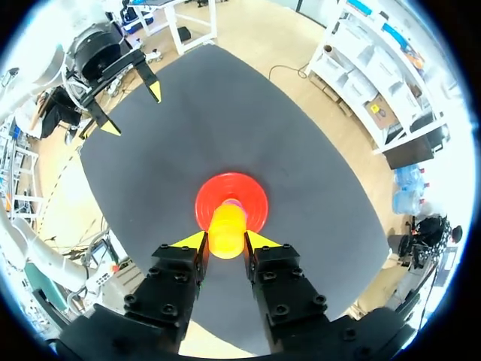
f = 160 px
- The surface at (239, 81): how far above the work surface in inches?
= 0.0
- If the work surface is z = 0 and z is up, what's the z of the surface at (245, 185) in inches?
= 0.8
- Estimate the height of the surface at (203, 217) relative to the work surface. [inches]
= 0.8
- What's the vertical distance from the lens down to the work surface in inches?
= 15.1
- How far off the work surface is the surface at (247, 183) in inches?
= 0.8
